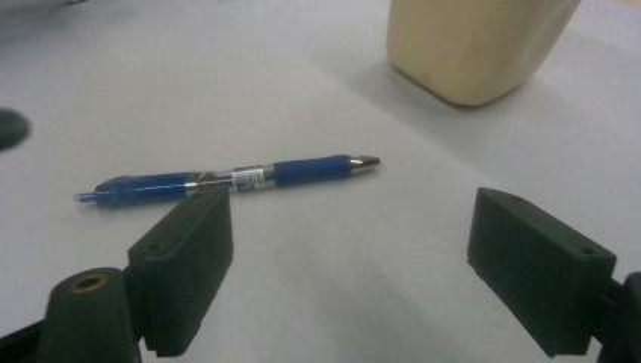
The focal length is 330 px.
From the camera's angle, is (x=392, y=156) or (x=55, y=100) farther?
(x=55, y=100)

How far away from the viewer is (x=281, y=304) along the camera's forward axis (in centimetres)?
13.2

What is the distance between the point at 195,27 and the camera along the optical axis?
0.27 meters

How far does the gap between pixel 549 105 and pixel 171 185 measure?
0.23 meters

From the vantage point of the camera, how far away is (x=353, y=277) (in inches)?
5.46

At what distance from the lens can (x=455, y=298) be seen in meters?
0.13

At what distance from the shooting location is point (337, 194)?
16.5cm

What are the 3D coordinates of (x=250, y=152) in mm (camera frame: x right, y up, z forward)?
(-39, 17, 184)

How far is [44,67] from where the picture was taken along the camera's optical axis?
23.7 cm

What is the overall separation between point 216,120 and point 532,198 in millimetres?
179

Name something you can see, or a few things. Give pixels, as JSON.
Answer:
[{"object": "blue pen", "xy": [227, 180]}]

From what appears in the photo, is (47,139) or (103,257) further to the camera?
(47,139)

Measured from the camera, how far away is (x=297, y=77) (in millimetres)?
226

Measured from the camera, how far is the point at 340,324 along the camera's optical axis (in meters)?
0.13

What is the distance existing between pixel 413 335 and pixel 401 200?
0.06 meters

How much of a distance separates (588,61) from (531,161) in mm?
127

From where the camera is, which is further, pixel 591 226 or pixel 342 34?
pixel 342 34

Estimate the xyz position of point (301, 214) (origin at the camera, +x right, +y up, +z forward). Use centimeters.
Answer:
(-0.9, -1.6, 15.8)
